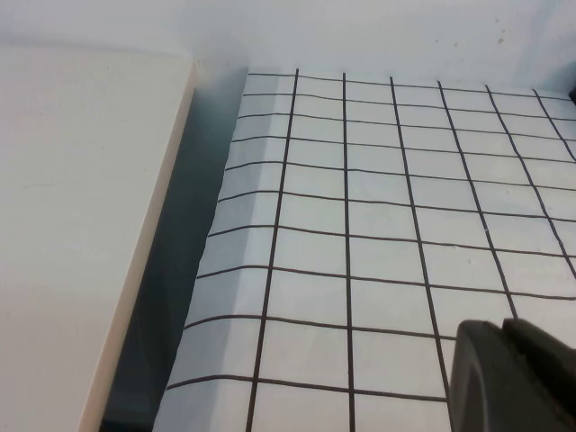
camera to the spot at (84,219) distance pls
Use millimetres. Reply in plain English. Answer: The spot at (84,219) lies at roughly 403 millimetres from the camera.
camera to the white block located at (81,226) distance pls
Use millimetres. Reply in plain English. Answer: The white block located at (81,226) lies at roughly 397 millimetres from the camera.
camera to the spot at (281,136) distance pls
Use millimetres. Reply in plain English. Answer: The spot at (281,136) lies at roughly 522 millimetres from the camera.
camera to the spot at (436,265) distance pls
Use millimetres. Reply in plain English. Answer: The spot at (436,265) lies at roughly 435 millimetres from the camera.
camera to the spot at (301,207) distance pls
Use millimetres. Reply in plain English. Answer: The spot at (301,207) lies at roughly 454 millimetres from the camera.
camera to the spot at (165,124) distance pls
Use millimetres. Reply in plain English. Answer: The spot at (165,124) lies at roughly 507 millimetres from the camera.
